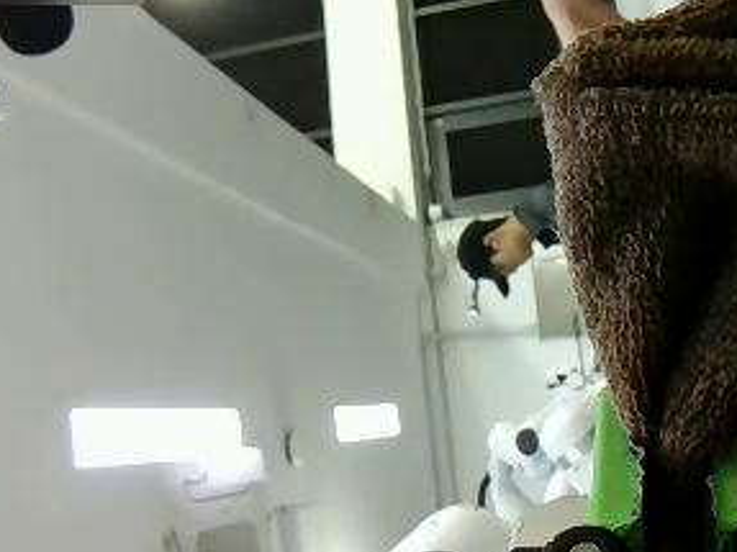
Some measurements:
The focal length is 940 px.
the spot at pixel 697,381 camera distance ... 0.4 ft
the spot at pixel 453,399 depth estimate ... 20.1 ft
the spot at pixel 386,378 or the spot at pixel 340,73 farther away ... the spot at pixel 340,73
the spot at pixel 730,111 ↔ the spot at pixel 340,73 distance ... 21.0 ft
spatial distance the spot at pixel 453,399 to the spot at pixel 209,509 ... 10.4 ft
